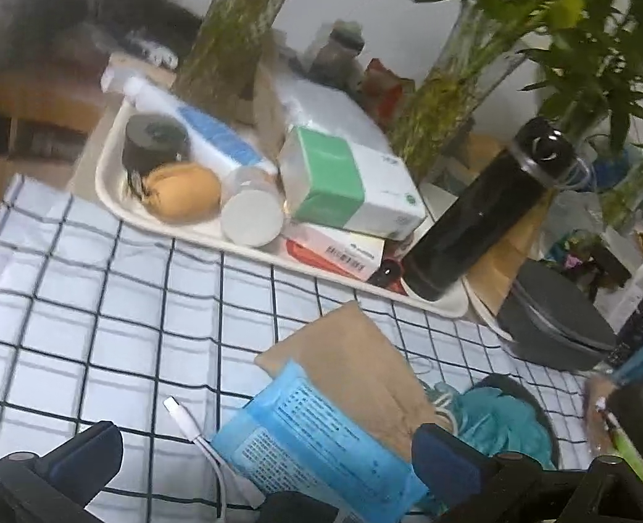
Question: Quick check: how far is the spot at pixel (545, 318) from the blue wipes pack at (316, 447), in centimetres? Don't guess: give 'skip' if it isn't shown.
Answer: roughly 36.5 centimeters

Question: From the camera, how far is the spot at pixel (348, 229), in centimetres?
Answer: roughly 45.2 centimeters

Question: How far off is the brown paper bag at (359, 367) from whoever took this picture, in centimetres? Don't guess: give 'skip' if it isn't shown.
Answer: roughly 33.2 centimeters

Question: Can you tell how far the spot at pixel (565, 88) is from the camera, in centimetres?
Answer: roughly 50.1 centimeters

